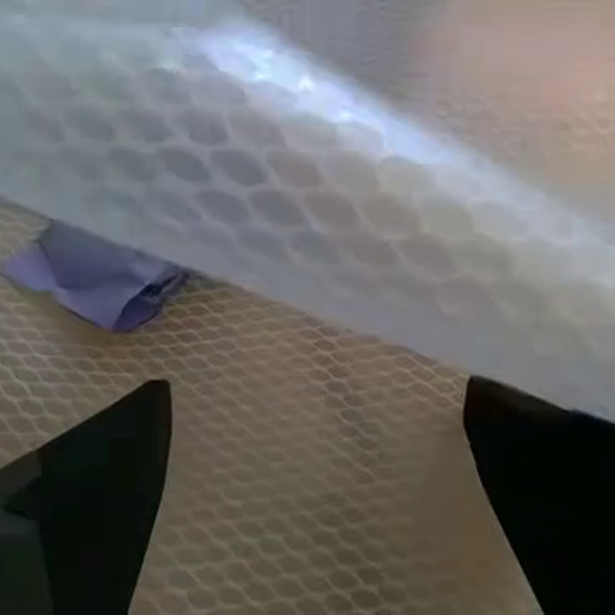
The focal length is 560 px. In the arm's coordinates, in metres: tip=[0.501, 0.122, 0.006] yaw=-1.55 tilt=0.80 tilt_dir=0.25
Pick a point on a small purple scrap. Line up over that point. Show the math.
Small purple scrap: pixel (94, 279)
Spot straight below the gripper: (336, 423)
Gap right in the picture ≈ -0.062 m
Gap up in the picture ≈ 0.039 m
Picture right, in the arm's axes = (cos(yaw), sin(yaw)) = (cos(-1.55), sin(-1.55)) = (0.021, -1.000)
Picture up, in the arm's axes = (-sin(yaw), cos(yaw)) = (1.000, 0.021)
Move = gap right × picture right + gap up × picture up = -0.062 × (0.021, -1.000) + 0.039 × (1.000, 0.021) = (0.038, 0.063) m
Goal = tip + move = (0.501, 0.122) + (0.038, 0.063) = (0.539, 0.185) m
Distance to move = √(0.038² + 0.063²) = 0.074 m
Lined up before the move (within 0.02 m)? 0.074 ≥ 0.02, so no
